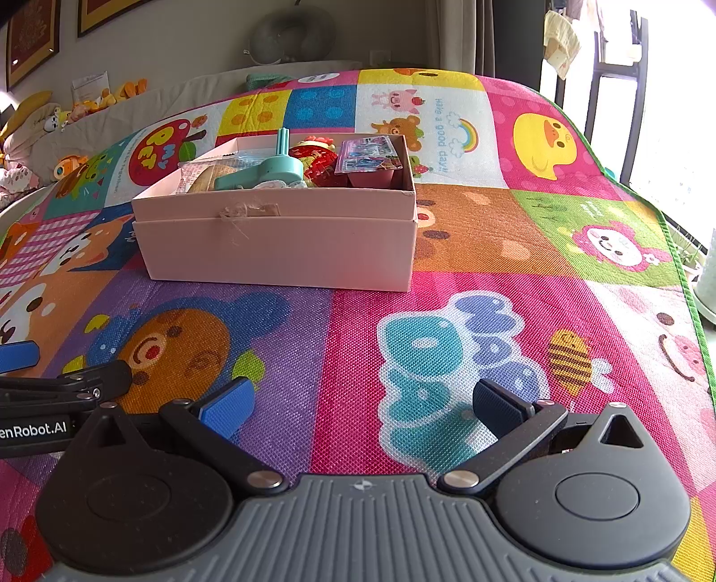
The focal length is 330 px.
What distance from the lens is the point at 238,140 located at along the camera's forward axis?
1.106 ft

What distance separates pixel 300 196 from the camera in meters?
0.180

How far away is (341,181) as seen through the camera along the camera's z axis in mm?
214

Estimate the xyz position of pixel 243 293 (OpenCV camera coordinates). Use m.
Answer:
(-0.081, -0.007, 0.215)

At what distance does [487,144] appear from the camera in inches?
15.90

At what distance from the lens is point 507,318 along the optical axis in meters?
0.197

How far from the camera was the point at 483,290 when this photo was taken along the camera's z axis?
220mm

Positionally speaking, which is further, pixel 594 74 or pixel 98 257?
pixel 594 74

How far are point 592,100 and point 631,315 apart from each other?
3.163 meters

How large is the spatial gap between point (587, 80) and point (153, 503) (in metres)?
3.452

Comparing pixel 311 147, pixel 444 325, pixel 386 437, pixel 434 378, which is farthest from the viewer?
pixel 311 147

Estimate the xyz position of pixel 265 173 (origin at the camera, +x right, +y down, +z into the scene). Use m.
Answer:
(-0.063, -0.083, 0.196)

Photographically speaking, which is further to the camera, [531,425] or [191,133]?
[191,133]

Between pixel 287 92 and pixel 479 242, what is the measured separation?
38.1cm

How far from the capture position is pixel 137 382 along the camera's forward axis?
15.1 centimetres

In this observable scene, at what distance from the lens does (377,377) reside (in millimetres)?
162

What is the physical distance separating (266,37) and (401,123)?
958 mm

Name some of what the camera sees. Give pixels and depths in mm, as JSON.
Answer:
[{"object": "teal plastic toy", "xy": [263, 172], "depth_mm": 196}, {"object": "pink cardboard box", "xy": [277, 250], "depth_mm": 202}, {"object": "red toy", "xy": [320, 158], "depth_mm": 241}, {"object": "printed lid", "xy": [371, 166], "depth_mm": 215}, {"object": "colourful play mat", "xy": [492, 277], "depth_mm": 231}]
